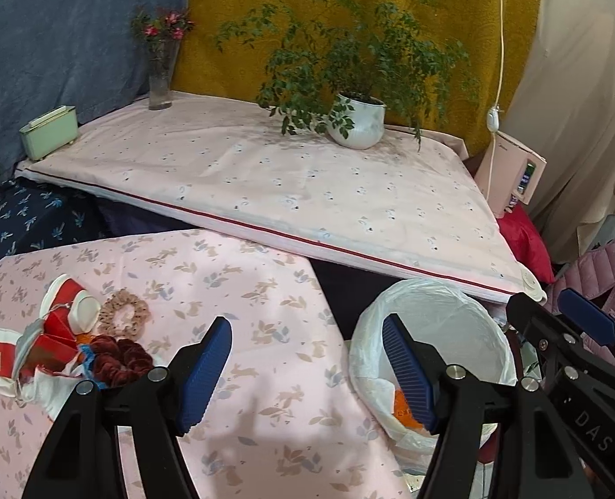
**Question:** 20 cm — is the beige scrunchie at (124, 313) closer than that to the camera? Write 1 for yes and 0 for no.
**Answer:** 0

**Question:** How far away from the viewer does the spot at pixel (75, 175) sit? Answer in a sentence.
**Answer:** The distance between the lens and the spot at pixel (75, 175) is 44.0 cm.

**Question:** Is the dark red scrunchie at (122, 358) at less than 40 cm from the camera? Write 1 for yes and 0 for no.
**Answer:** 1

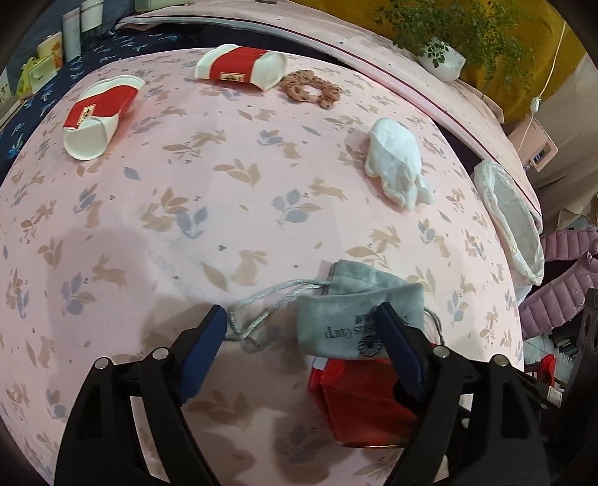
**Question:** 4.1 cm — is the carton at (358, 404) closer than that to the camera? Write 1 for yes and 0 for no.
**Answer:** 0

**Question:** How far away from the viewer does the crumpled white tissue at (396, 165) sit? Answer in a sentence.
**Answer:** The distance between the lens and the crumpled white tissue at (396, 165) is 17.1 cm.

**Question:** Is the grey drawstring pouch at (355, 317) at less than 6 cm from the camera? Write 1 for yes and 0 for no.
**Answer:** 0

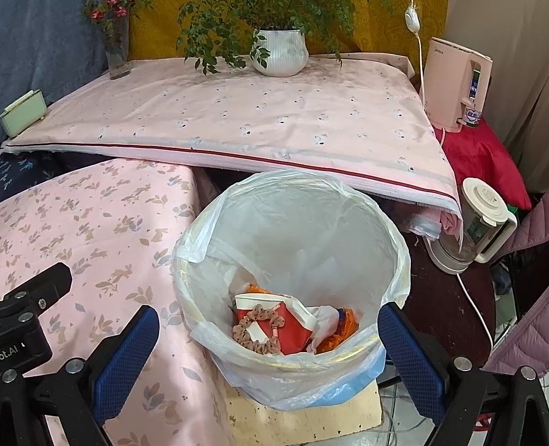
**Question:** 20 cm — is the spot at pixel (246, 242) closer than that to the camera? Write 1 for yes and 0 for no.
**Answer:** 0

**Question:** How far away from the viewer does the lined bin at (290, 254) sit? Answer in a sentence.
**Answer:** The distance between the lens and the lined bin at (290, 254) is 44.6 cm.

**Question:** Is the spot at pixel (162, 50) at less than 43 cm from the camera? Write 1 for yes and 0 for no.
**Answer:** 0

